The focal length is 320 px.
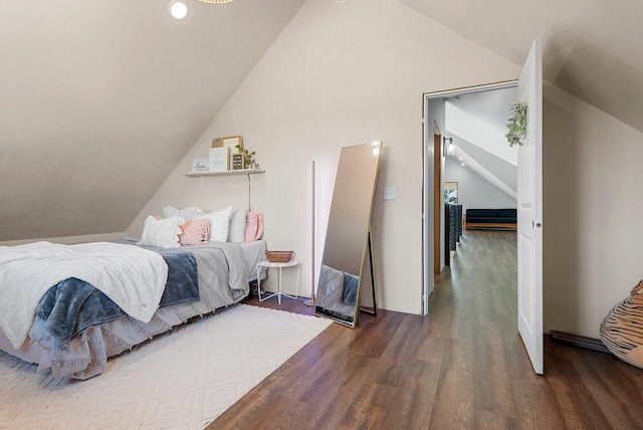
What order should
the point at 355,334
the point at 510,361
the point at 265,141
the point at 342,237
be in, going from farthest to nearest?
the point at 265,141 > the point at 342,237 > the point at 355,334 > the point at 510,361

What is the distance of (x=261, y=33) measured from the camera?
3480 mm

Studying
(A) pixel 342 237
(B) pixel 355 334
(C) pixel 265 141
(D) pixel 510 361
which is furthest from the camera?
(C) pixel 265 141

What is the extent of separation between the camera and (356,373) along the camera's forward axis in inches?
77.2

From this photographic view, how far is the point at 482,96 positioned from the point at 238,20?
287 cm

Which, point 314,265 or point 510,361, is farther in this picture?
point 314,265

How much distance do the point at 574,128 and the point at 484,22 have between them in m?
1.03

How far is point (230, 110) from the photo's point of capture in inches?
157

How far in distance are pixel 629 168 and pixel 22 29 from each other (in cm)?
434

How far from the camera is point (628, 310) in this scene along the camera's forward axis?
6.88ft

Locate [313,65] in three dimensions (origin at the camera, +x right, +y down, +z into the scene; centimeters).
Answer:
(-8, -159, 343)

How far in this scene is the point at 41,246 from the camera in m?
2.67

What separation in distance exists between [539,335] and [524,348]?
47 cm

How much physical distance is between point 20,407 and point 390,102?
131 inches

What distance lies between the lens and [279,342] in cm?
242

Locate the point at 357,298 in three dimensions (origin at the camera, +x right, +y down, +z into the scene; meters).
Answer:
(0.30, 0.71, 2.72)

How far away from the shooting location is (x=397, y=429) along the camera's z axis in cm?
147

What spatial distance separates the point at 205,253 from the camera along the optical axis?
2.93 meters

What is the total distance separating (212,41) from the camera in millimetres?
3223

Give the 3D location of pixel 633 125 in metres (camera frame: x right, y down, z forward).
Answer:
(2.13, -0.61, 2.21)

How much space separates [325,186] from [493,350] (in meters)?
2.07

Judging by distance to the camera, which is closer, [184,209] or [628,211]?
[628,211]

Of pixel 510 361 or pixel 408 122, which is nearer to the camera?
pixel 510 361
